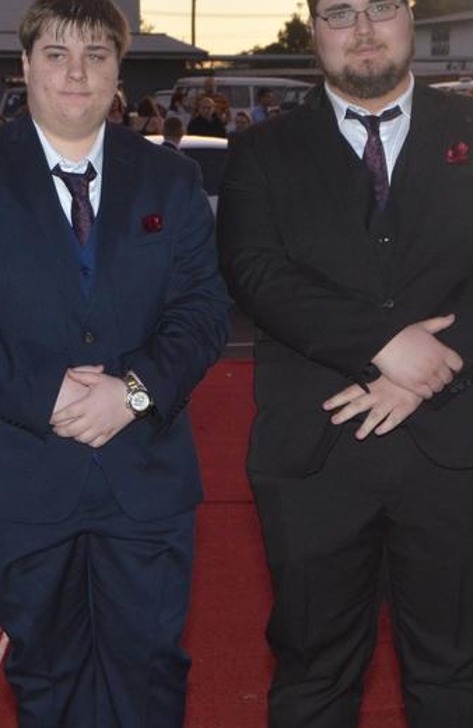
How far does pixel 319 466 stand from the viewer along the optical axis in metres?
4.38

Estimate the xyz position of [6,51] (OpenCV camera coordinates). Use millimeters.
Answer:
(-7703, -10462, 61390)

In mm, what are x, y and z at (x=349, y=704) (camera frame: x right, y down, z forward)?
(285, 861, 4605)

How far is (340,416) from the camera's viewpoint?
4.25 meters

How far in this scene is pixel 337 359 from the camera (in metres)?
4.25

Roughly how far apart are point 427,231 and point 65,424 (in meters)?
0.98

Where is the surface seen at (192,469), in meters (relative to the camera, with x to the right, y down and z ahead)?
(-0.11, 0.26, 4.57)

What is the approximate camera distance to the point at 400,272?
438cm

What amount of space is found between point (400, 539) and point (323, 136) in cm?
100

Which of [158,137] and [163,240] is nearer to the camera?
[163,240]

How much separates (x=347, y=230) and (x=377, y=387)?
0.40 metres

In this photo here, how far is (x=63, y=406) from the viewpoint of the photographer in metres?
4.26

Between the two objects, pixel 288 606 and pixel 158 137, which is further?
pixel 158 137

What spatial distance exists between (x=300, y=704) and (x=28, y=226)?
1367mm

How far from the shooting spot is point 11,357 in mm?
4302

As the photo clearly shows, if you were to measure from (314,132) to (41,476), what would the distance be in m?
1.06

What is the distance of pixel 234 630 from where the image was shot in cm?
739

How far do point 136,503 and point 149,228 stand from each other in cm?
67

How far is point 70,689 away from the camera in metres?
4.60

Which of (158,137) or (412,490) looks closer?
(412,490)

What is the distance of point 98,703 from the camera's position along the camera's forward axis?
184 inches
